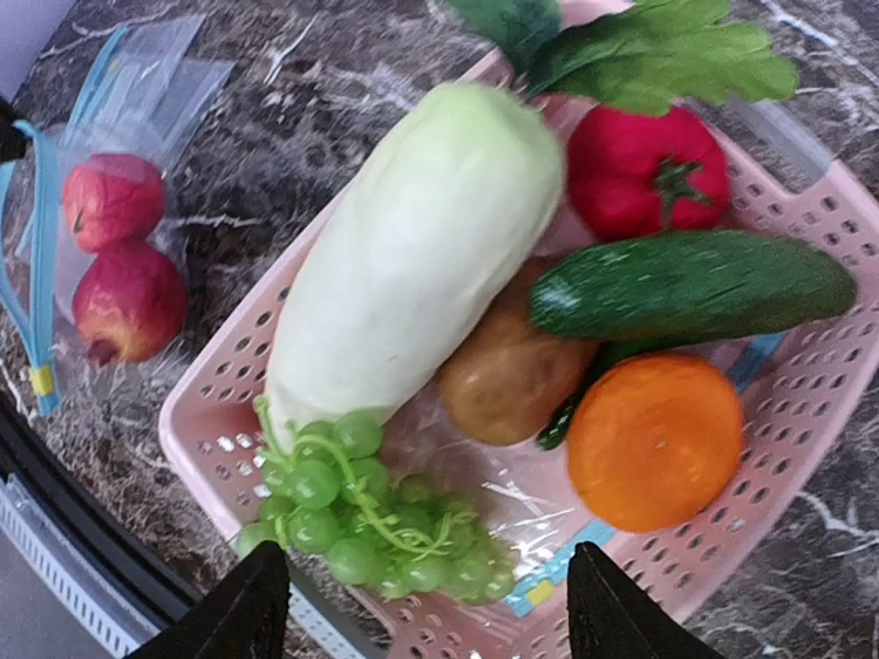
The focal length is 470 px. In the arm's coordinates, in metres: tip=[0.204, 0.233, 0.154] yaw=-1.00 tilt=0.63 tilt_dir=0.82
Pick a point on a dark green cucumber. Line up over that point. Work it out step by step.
Dark green cucumber: at (611, 353)
Spot straight below the gripper: (478, 476)
Offset right in the picture ≈ 0.063 m
Offset up in the picture ≈ 0.058 m
Picture right, in the arm's axes = (cos(yaw), sin(yaw)) = (cos(-1.00), sin(-1.00)) = (0.540, -0.841)
Picture up, in the arm's axes = (-sin(yaw), cos(yaw)) = (0.841, 0.540)
Move = offset right · picture right + offset up · picture up = 0.063 · (0.540, -0.841) + 0.058 · (0.841, 0.540) = (0.083, -0.022) m
Target = tip + move = (0.204, 0.233) + (0.083, -0.022) = (0.287, 0.211) m
Length of the move = √(0.083² + (-0.022)²) = 0.086 m
Lined up before moving (within 0.02 m)? 0.086 ≥ 0.02, so no
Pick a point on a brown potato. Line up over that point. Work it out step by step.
Brown potato: at (504, 380)
Spot straight below the gripper: (478, 476)
Offset right in the picture ≈ 0.015 m
Offset up in the picture ≈ 0.046 m
Picture right, in the arm's axes = (cos(yaw), sin(yaw)) = (cos(-1.00), sin(-1.00)) = (0.540, -0.841)
Picture up, in the arm's axes = (-sin(yaw), cos(yaw)) = (0.841, 0.540)
Move = offset right · picture right + offset up · picture up = 0.015 · (0.540, -0.841) + 0.046 · (0.841, 0.540) = (0.047, 0.012) m
Target = tip + move = (0.204, 0.233) + (0.047, 0.012) = (0.251, 0.245) m
Length of the move = √(0.047² + 0.012²) = 0.049 m
Lined up before moving (within 0.02 m)? 0.049 ≥ 0.02, so no
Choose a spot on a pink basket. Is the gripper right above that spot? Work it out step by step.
Pink basket: at (806, 390)
Spot straight below the gripper: (478, 476)
Offset right in the picture ≈ 0.156 m
Offset up in the picture ≈ 0.036 m
Picture right, in the arm's axes = (cos(yaw), sin(yaw)) = (cos(-1.00), sin(-1.00)) = (0.540, -0.841)
Picture up, in the arm's axes = (-sin(yaw), cos(yaw)) = (0.841, 0.540)
Move = offset right · picture right + offset up · picture up = 0.156 · (0.540, -0.841) + 0.036 · (0.841, 0.540) = (0.115, -0.112) m
Target = tip + move = (0.204, 0.233) + (0.115, -0.112) = (0.319, 0.121) m
Length of the move = √(0.115² + (-0.112)²) = 0.161 m
Lined up (within 0.02 m)? 0.161 ≥ 0.02, so no
